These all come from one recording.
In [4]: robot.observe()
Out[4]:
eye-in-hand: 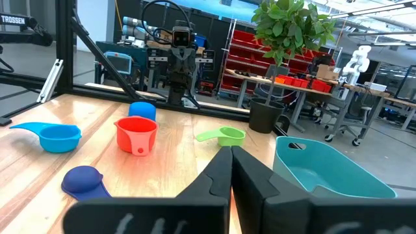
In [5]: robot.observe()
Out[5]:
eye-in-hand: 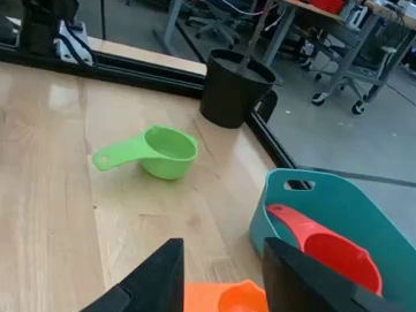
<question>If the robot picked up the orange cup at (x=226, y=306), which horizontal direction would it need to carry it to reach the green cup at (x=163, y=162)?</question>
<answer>Left.</answer>
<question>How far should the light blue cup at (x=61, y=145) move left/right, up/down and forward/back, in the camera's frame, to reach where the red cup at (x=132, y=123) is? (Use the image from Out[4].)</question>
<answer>9.5 centimetres to the right, then 3.6 centimetres up, then 9.1 centimetres forward.</answer>
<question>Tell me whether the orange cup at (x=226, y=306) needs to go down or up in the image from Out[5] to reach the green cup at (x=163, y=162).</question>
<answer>Up.</answer>
